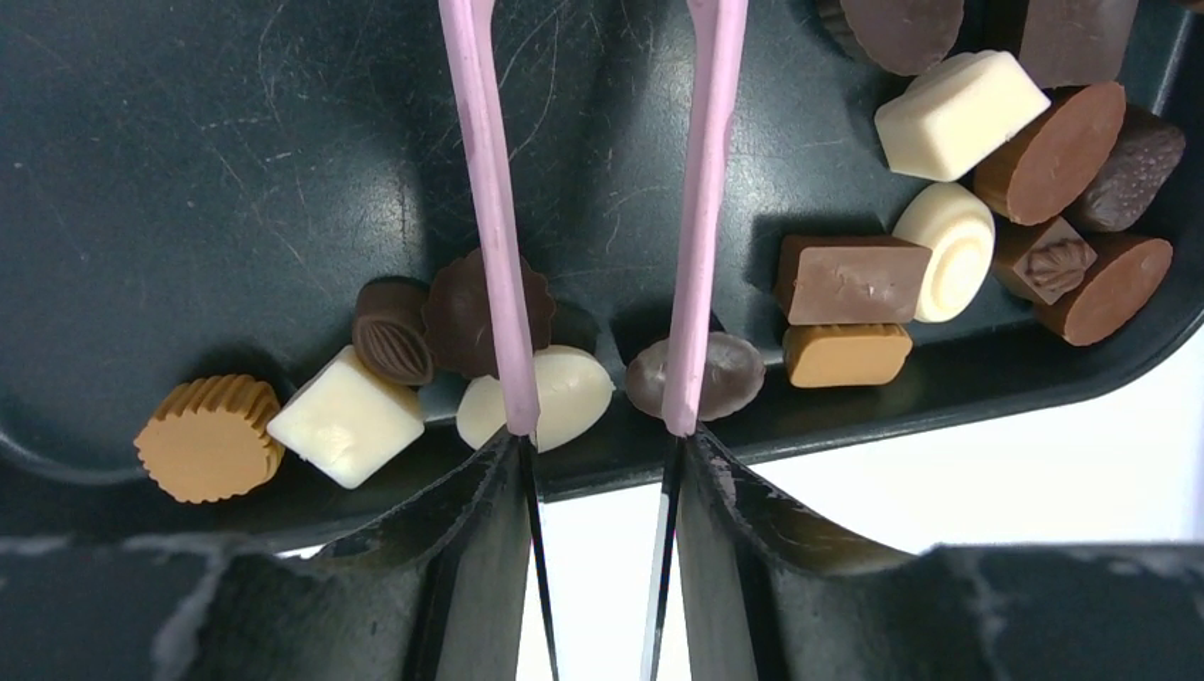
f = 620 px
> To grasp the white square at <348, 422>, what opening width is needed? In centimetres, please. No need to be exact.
~3 centimetres
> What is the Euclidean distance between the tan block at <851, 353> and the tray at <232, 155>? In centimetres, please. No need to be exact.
~15 centimetres
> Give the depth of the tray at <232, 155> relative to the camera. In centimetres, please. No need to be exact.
~13 centimetres
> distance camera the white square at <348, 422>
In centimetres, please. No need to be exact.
~15 centimetres
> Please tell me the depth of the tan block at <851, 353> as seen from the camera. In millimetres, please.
~162 millimetres
